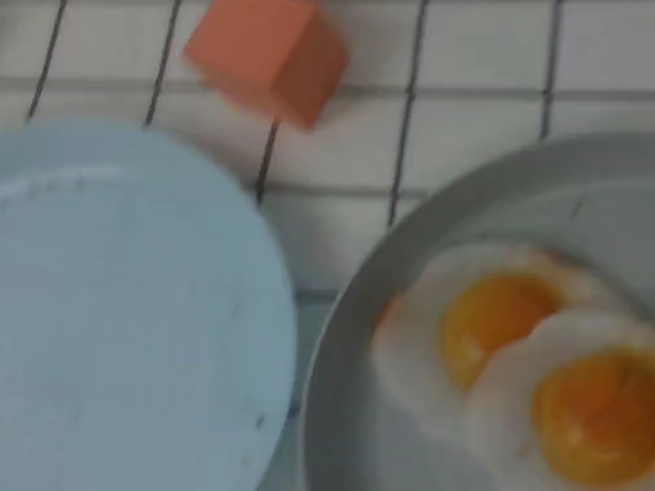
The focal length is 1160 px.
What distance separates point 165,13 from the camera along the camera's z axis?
452mm

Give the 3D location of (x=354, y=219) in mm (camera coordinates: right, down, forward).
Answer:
(9, -9, 389)

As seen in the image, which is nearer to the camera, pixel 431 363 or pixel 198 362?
pixel 431 363

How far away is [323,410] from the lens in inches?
13.68

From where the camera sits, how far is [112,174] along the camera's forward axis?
42.2cm

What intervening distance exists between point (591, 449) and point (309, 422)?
3.31 inches

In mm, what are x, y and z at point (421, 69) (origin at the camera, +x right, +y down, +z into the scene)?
(32, -61, 405)

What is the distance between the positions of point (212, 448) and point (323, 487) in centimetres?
4.8

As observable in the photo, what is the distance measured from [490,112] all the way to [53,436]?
0.589 ft

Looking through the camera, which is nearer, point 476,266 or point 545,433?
point 545,433

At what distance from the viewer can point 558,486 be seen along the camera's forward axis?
0.312 meters

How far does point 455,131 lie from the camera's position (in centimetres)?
39.0

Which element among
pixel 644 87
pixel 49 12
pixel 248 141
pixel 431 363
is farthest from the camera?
pixel 49 12

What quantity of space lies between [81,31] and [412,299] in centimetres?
18.5

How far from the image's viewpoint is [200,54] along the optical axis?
395 mm

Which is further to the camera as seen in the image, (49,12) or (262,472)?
(49,12)

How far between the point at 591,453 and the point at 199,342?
140mm

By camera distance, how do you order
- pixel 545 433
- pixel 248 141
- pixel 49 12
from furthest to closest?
pixel 49 12
pixel 248 141
pixel 545 433

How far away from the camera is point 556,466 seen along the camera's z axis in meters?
0.314

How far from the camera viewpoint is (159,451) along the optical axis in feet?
1.238

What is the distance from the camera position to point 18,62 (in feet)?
1.528

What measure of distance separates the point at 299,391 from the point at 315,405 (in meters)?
0.023

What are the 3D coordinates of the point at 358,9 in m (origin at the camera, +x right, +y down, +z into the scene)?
(0.011, -0.085, 0.424)
